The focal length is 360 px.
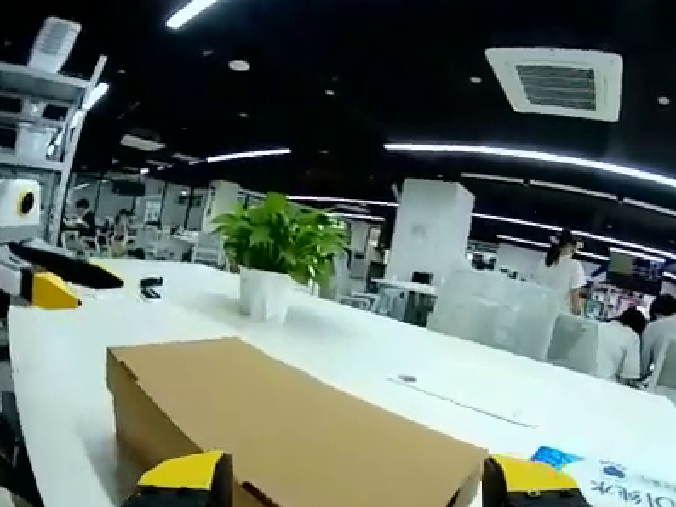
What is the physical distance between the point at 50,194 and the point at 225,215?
177.0cm

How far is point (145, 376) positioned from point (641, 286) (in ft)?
12.264

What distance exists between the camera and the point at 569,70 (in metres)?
1.825

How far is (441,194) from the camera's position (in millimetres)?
5661

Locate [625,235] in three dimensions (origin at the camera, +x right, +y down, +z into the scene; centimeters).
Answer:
(468.0, -46.3, 447.7)

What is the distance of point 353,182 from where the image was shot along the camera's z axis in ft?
17.999

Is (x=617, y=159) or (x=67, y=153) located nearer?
(x=67, y=153)

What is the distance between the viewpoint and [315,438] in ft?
0.679

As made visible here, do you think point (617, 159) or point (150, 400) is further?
point (617, 159)

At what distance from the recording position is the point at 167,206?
17.738 ft

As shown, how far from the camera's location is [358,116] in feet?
13.116

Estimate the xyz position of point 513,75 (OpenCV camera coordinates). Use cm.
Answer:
(125.8, -135.0, 217.6)

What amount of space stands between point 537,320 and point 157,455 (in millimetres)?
1201

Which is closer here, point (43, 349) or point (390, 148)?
point (43, 349)

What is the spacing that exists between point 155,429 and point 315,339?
626 millimetres

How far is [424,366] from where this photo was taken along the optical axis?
2.448 ft

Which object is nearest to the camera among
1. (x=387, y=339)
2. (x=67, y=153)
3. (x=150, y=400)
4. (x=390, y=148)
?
(x=150, y=400)

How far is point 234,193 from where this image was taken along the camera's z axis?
5.467 m

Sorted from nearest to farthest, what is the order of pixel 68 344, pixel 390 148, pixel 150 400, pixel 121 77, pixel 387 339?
pixel 150 400
pixel 68 344
pixel 387 339
pixel 121 77
pixel 390 148

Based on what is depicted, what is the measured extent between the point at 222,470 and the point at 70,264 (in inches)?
13.02

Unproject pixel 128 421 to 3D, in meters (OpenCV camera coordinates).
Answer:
(-0.183, 0.138, 0.245)

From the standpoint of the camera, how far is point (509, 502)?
0.220 ft

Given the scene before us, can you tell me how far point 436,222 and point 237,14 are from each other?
169.62 inches
